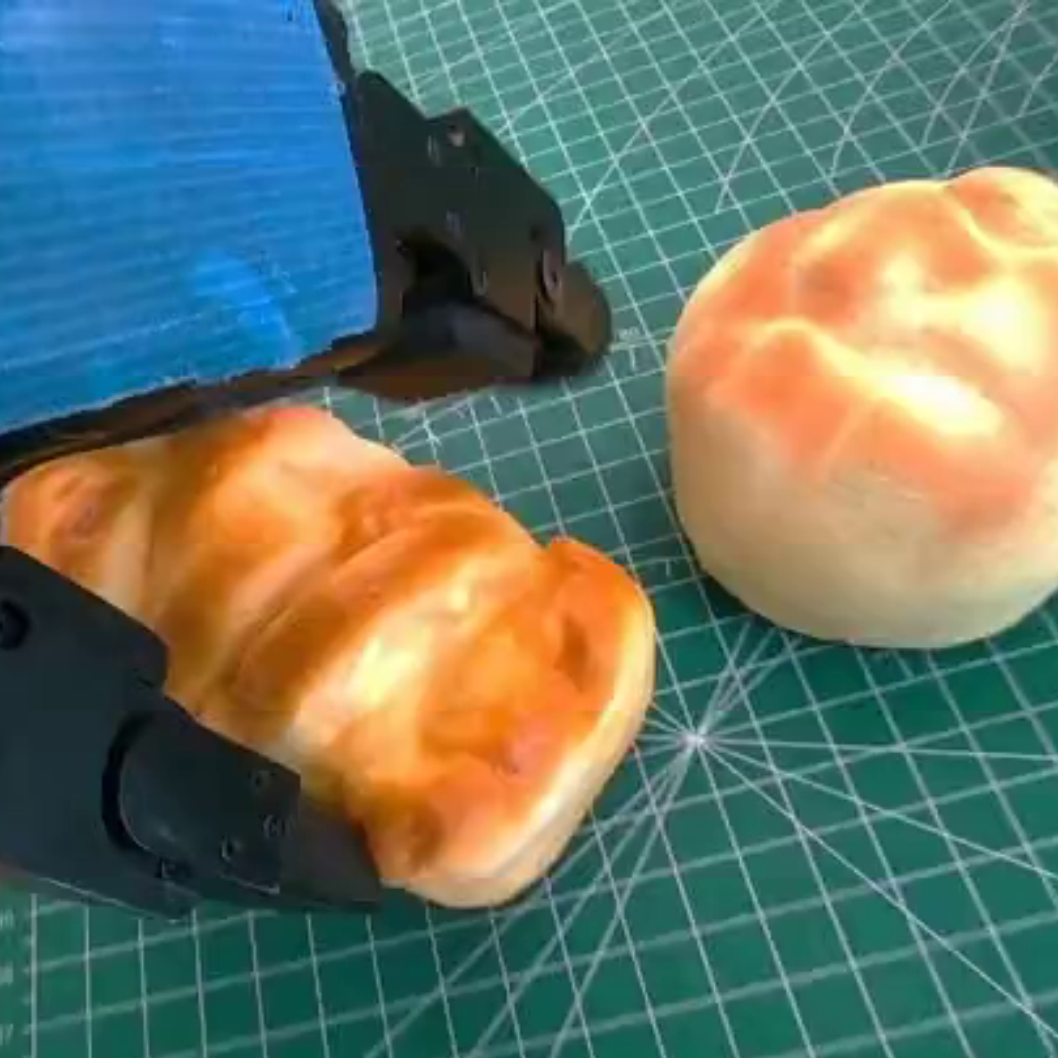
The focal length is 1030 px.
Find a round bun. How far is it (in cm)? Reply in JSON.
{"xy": [928, 390], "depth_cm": 13.4}
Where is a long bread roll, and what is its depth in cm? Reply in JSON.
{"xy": [353, 654], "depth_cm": 13.0}
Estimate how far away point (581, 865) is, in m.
0.16
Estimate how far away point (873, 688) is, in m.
0.16
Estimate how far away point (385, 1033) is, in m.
0.15
